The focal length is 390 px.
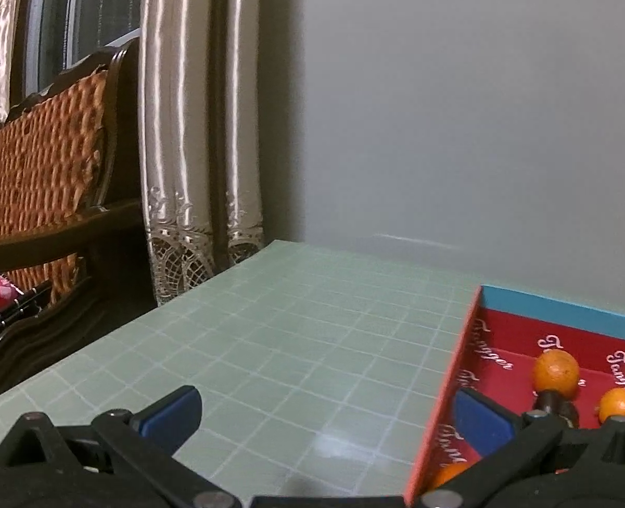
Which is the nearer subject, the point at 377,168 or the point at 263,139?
the point at 377,168

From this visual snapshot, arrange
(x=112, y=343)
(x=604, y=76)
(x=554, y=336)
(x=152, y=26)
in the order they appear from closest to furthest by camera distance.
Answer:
(x=554, y=336) → (x=112, y=343) → (x=604, y=76) → (x=152, y=26)

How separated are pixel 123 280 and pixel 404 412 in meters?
0.577

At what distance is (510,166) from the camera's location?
1.515 feet

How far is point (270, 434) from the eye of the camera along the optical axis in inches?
8.80

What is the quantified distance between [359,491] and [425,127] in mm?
468

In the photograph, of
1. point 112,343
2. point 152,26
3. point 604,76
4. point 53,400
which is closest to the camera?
point 53,400

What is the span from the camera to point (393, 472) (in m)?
0.190

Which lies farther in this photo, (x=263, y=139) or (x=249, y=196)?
(x=263, y=139)

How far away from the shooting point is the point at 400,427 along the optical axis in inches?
8.90

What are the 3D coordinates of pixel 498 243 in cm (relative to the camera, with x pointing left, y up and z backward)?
(-25.7, 2.0, -49.6)

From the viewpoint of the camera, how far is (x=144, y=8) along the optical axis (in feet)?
1.719

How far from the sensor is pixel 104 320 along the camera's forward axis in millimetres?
631

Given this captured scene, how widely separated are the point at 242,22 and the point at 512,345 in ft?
1.802

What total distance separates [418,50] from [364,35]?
0.086m

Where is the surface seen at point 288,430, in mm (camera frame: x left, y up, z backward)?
(17, -111, -228)

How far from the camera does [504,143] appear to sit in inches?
18.04

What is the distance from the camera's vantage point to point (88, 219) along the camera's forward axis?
0.566 meters

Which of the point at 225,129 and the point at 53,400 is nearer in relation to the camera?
the point at 53,400

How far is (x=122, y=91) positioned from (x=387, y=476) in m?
0.705

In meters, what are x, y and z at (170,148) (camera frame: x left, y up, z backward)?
(0.215, 0.165, -0.550)

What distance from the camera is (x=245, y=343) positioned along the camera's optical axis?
0.328m

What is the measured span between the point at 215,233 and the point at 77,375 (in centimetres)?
35.0
